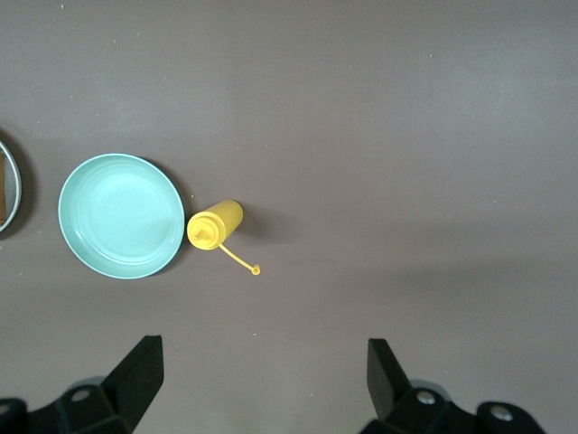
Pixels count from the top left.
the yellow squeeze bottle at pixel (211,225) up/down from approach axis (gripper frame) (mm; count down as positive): -23
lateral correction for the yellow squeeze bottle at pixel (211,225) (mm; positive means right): -80
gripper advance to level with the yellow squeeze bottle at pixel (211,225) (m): 0.25
